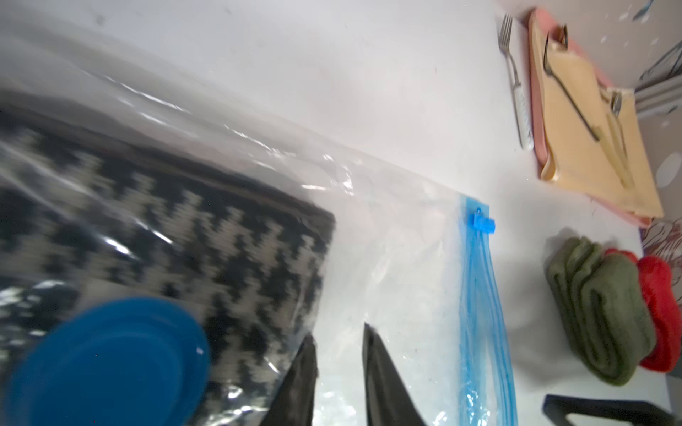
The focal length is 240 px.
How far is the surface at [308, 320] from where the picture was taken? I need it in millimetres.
126 millimetres
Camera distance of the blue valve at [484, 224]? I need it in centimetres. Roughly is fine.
24 centimetres
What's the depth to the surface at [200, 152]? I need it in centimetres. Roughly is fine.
14 centimetres
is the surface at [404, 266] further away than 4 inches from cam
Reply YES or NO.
YES
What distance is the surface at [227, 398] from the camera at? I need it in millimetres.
103 millimetres
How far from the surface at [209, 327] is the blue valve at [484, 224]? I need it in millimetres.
247 millimetres
